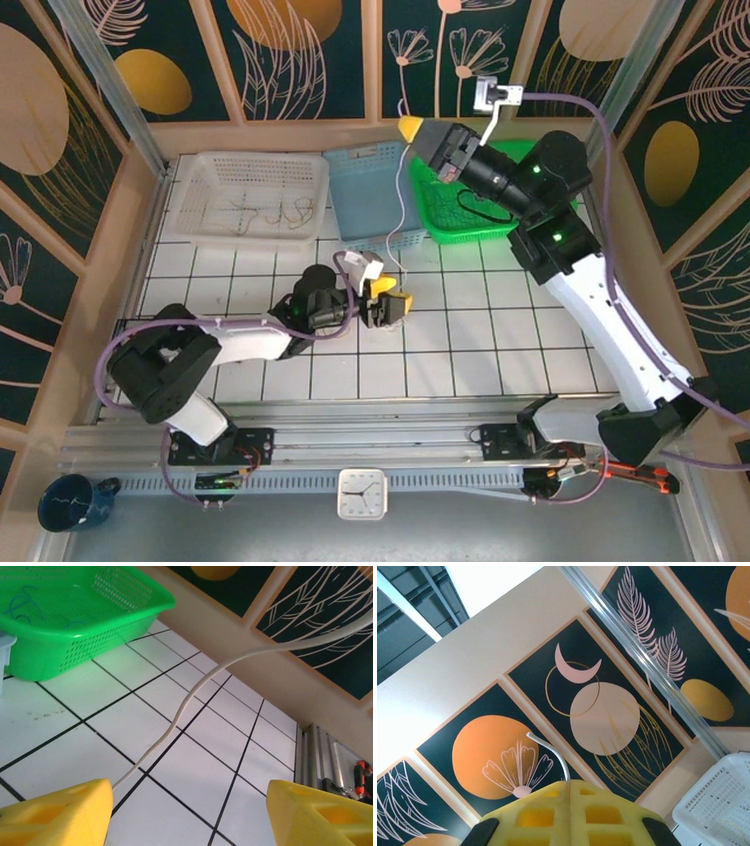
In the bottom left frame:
**Question:** Figure out the distance from the fingertips to the green basket at pixel (87, 630). Measure in cm.
**Answer:** 21.7

